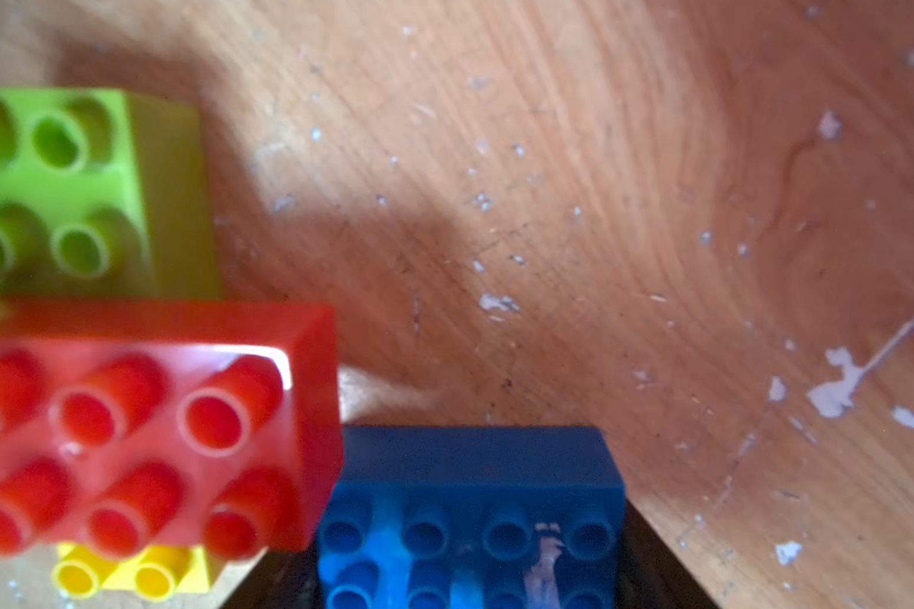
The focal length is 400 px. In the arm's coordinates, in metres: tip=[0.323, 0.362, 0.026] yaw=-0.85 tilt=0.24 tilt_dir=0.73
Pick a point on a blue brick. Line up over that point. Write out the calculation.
Blue brick: pixel (468, 522)
Going straight down, the gripper lands at: (472, 518)
Offset right in the picture ~ -0.001 m
Offset up in the picture ~ 0.012 m
Picture right, in the arm's axes = (cos(yaw), sin(yaw)) = (cos(-0.85), sin(-0.85)) = (0.660, -0.751)
Picture up, in the arm's axes = (-sin(yaw), cos(yaw)) = (0.751, 0.660)
Move = offset right * picture right + offset up * picture up = -0.001 * (0.660, -0.751) + 0.012 * (0.751, 0.660) = (0.008, 0.009) m
New position = tip + move = (0.323, 0.362) + (0.008, 0.009) = (0.331, 0.371) m
Length of the move = sqrt(0.008**2 + 0.009**2) = 0.012 m
Lined up before moving (within 0.02 m)? 0.012 < 0.02, so yes
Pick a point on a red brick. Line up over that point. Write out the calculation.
Red brick: pixel (119, 430)
Going straight down, the gripper lands at: (472, 518)
Offset right in the picture ~ -0.047 m
Offset up in the picture ~ 0.042 m
Picture right, in the arm's axes = (cos(yaw), sin(yaw)) = (cos(-0.85), sin(-0.85)) = (0.660, -0.751)
Picture up, in the arm's axes = (-sin(yaw), cos(yaw)) = (0.751, 0.660)
Move = offset right * picture right + offset up * picture up = -0.047 * (0.660, -0.751) + 0.042 * (0.751, 0.660) = (0.001, 0.063) m
New position = tip + move = (0.323, 0.362) + (0.001, 0.063) = (0.324, 0.425) m
Length of the move = sqrt(0.001**2 + 0.063**2) = 0.063 m
Lined up before moving (within 0.02 m)? 0.063 >= 0.02, so no
